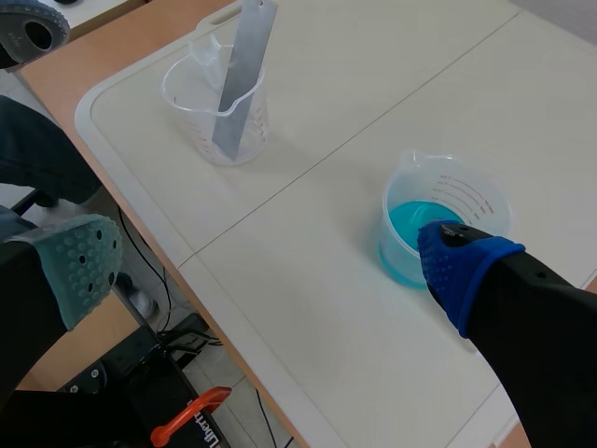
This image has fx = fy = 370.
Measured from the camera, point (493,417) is 27.5 centimetres away.
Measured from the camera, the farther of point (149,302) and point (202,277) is point (149,302).
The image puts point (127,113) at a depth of 41.8 centimetres.
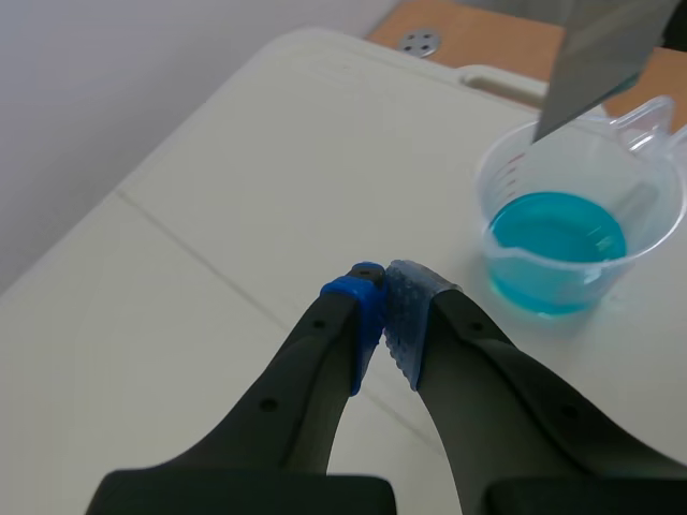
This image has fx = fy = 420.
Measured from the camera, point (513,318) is 25.9 centimetres away.
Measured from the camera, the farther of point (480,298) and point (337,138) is point (337,138).
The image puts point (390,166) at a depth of 33.8 centimetres.
